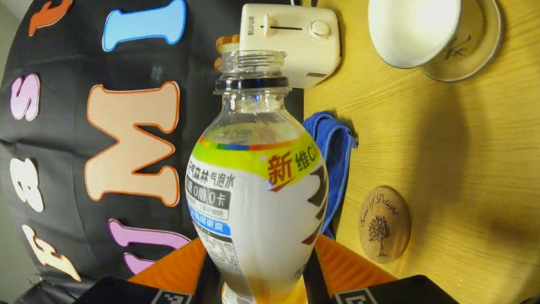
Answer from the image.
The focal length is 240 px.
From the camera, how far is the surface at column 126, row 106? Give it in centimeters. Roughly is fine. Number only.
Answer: 51
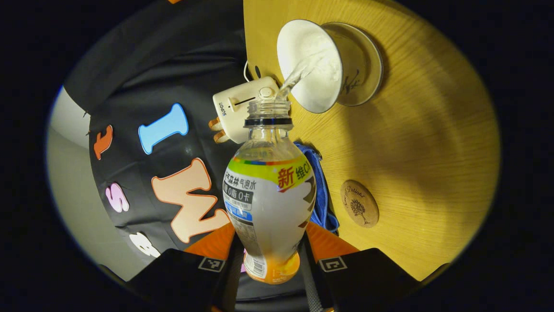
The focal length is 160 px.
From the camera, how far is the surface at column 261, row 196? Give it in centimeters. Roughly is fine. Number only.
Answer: 7
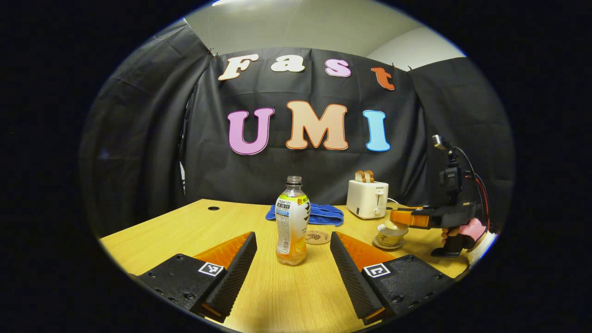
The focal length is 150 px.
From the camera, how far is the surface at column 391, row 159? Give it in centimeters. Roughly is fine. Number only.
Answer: 75
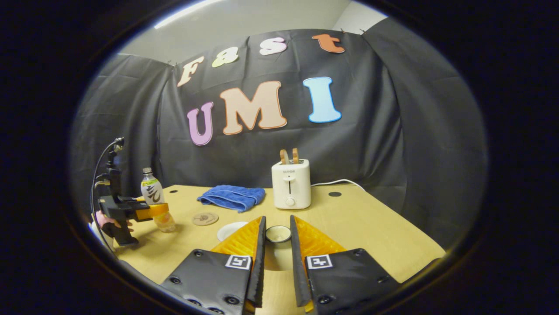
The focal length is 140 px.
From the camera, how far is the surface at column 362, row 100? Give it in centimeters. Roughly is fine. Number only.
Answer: 56
